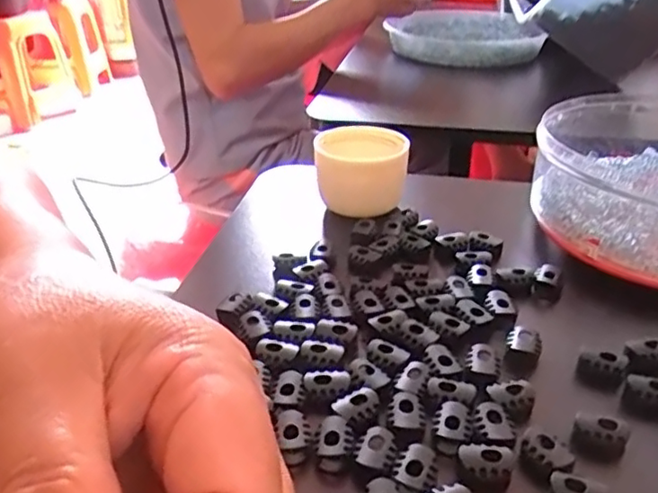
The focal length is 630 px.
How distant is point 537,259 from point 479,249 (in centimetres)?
5.4

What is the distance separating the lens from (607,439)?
0.262m

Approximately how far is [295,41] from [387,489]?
3.045ft

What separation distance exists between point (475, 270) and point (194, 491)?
0.278 meters

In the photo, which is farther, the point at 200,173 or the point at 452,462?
the point at 200,173

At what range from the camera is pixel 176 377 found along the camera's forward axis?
136 mm

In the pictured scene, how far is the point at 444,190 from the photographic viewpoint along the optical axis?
520mm

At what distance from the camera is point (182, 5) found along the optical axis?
32.23 inches

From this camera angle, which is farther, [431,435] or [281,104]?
[281,104]

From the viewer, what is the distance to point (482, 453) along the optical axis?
253mm

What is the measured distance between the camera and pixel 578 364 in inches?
12.15

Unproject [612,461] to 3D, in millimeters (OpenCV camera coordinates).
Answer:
(119, 90, 264)

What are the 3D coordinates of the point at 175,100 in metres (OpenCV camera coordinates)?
(-0.227, -0.216, 0.931)

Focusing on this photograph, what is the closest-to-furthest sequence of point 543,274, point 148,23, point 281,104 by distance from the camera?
point 543,274, point 148,23, point 281,104

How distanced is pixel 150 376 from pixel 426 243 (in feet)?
0.949

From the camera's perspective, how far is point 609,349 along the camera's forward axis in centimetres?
31.0

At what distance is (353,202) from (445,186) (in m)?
0.109

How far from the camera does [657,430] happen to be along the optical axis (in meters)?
0.281

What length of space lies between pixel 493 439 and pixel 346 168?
0.234m

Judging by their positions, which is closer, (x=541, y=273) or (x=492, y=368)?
(x=492, y=368)

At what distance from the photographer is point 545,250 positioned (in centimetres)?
41.9

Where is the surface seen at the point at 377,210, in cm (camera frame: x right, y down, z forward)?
(3.4, -2.5, 43.6)

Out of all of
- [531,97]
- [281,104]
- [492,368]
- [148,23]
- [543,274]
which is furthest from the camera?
[281,104]
